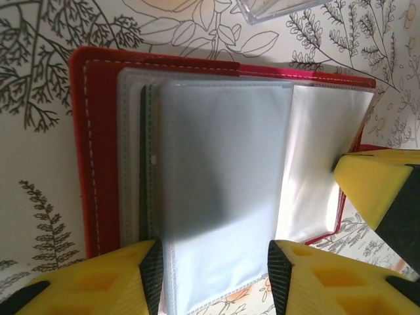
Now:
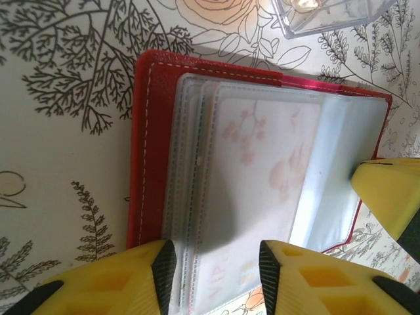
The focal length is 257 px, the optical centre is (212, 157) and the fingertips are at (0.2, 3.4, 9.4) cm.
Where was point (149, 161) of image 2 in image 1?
[97, 163]
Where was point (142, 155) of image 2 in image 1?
[89, 157]
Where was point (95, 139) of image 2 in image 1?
[41, 136]
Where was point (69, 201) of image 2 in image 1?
[19, 200]
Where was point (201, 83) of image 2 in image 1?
[146, 78]
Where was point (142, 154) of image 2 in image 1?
[88, 155]
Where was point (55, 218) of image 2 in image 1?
[5, 219]
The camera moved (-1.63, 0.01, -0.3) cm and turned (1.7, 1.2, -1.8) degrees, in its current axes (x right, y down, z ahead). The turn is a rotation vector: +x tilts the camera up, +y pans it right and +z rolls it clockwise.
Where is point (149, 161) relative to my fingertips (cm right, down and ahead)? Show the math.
Match in image 1: (97, 163)
Lens distortion: small
Without the rotation = (97, 163) rotated by (-1.7, -1.2, 1.8) degrees = (90, 167)
Parallax in x = 90 - 149 = -59 px
Pixels from centre = 90 - 212 = -122 px
Depth = (focal length × move right - pixels from centre × move ahead) / parallax = (257 × (-1.63) - (-122) × (-0.3)) / (-59) = (-418.91 - 36.6) / (-59) = -455.51 / (-59) = 7.7 cm
Right of the camera = (x - centre x) × depth / focal length = (149 - 212) × 7.7 / 257 = -1.9 cm
Down from the camera = (y - centre y) × depth / focal length = (161 - 157) × 7.7 / 257 = 0.1 cm
From the fingertips = (right, down, depth) - fingertips = (-1.9, 0.1, 7.7) - (0.2, 3.4, 9.4) = (-2.1, -3.3, -1.7) cm
Is that point where the fingertips would close? no
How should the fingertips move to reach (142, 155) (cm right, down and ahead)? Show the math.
Match in image 1: (89, 157)
Lens distortion: small
Without the rotation = (89, 157) rotated by (-1.7, -1.2, 1.8) degrees = (82, 161)
Parallax in x = 82 - 142 = -60 px
Pixels from centre = 82 - 212 = -130 px
Depth = (focal length × move right - pixels from centre × move ahead) / parallax = (257 × (-1.63) - (-130) × (-0.3)) / (-60) = (-418.91 - 39) / (-60) = -457.91 / (-60) = 7.6 cm
Right of the camera = (x - centre x) × depth / focal length = (142 - 212) × 7.6 / 257 = -2.1 cm
Down from the camera = (y - centre y) × depth / focal length = (155 - 157) × 7.6 / 257 = -0.1 cm
From the fingertips = (right, down, depth) - fingertips = (-2.1, -0.1, 7.6) - (0.2, 3.4, 9.4) = (-2.3, -3.5, -1.8) cm
Is that point where the fingertips would close? no
